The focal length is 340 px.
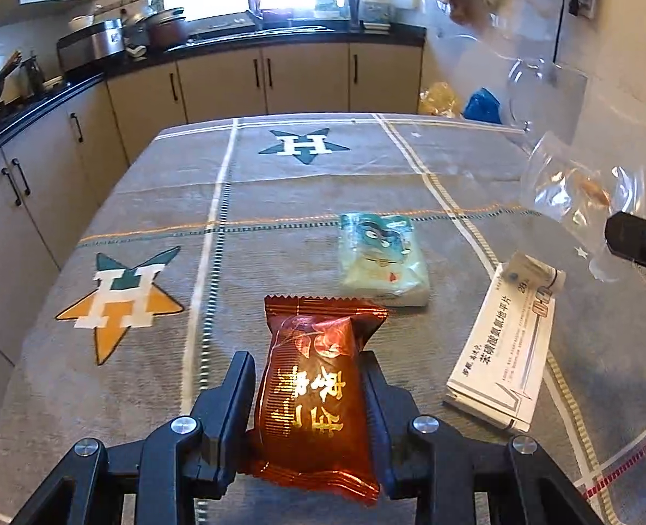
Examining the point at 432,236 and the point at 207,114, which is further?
the point at 207,114

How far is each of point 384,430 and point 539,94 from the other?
0.505 metres

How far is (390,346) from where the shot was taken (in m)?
0.181

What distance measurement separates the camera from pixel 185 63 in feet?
3.798

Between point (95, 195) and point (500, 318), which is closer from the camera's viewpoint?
point (500, 318)

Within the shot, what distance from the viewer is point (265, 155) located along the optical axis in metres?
0.363

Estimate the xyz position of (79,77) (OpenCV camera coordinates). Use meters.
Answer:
(-1.090, -0.860, 1.045)

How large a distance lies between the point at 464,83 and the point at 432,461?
4.044ft

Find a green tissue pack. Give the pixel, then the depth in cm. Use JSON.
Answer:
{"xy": [383, 260], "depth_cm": 20.5}

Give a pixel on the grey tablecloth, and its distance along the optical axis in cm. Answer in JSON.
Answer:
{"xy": [307, 183], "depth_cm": 31.4}

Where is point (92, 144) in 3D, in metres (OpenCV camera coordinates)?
(-0.933, -0.494, 1.069)

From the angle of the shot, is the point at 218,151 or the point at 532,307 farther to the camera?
the point at 218,151

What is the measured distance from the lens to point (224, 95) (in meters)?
1.282

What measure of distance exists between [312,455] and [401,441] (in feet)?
0.091

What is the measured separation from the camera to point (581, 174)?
0.448ft

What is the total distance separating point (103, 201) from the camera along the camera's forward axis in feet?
3.889

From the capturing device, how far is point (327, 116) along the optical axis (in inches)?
18.40

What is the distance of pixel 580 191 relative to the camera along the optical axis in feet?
0.439

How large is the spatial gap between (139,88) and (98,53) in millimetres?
279

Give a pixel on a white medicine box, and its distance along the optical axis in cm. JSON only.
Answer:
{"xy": [506, 348], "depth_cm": 16.4}
